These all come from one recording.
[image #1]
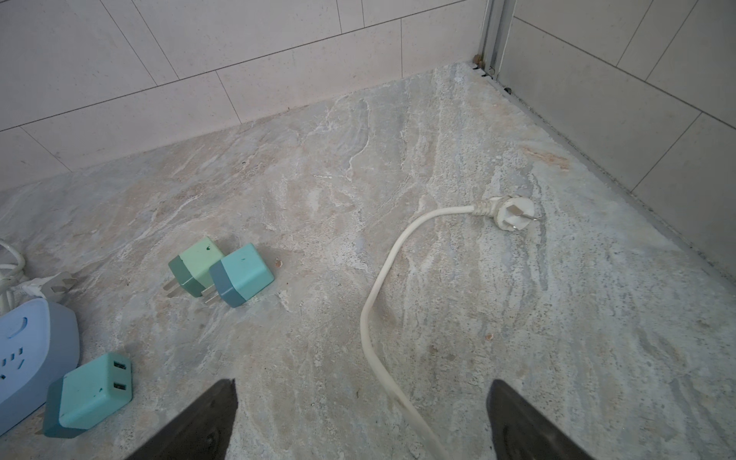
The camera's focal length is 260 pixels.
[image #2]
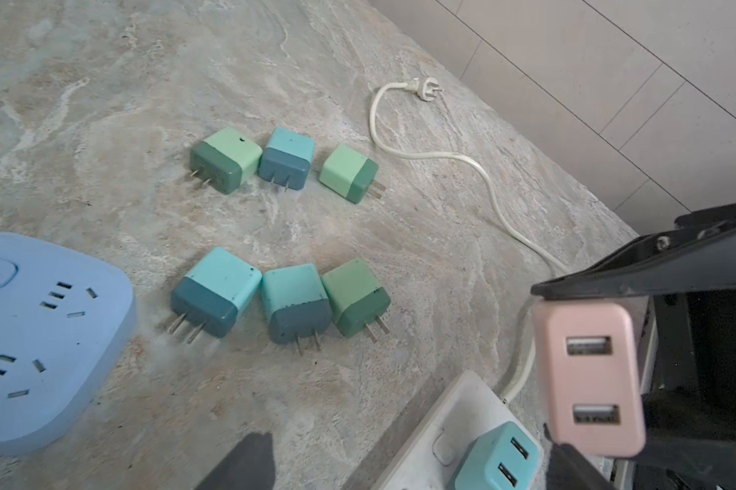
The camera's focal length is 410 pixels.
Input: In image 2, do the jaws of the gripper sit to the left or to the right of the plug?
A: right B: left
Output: B
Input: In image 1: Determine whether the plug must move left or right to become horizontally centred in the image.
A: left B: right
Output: B
